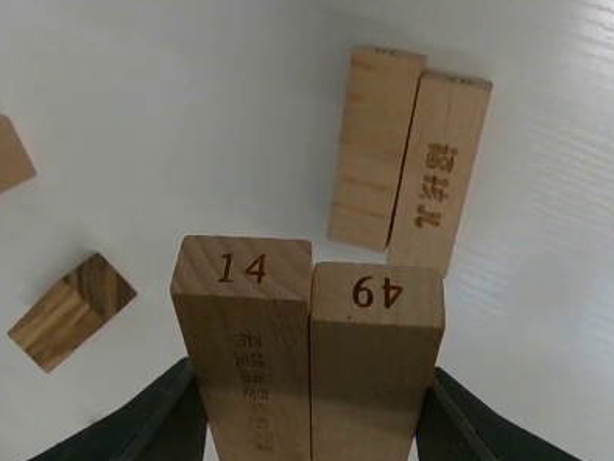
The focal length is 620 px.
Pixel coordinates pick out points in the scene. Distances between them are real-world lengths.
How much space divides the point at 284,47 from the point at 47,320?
17.5 cm

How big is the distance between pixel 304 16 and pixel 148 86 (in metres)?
0.075

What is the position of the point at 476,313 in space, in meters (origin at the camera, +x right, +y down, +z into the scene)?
(0.073, 0.036, 0.259)

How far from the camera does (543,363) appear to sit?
0.259m

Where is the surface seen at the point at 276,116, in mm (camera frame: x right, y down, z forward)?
(-12, -45, 252)

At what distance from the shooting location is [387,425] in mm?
133

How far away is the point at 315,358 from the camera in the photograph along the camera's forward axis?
0.119 m

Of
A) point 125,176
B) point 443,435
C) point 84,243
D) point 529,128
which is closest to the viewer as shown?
point 443,435

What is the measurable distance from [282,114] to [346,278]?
0.483ft

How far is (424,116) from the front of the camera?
219 millimetres

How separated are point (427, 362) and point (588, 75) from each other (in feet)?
0.468

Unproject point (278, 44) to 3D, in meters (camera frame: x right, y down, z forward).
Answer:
(-0.011, -0.070, 0.240)

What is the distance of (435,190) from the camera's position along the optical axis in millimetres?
228

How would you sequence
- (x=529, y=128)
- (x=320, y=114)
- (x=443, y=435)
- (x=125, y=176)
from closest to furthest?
(x=443, y=435)
(x=529, y=128)
(x=320, y=114)
(x=125, y=176)

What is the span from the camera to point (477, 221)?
24.3cm

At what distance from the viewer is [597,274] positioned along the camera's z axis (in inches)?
9.32

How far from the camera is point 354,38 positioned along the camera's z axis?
0.757ft

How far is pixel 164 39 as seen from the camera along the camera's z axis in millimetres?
253

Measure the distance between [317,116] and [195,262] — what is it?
0.144m

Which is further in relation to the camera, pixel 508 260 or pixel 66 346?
pixel 66 346

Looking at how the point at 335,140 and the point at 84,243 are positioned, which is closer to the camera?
the point at 335,140

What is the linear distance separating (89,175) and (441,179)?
0.165m

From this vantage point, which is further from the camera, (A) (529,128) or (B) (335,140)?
(B) (335,140)
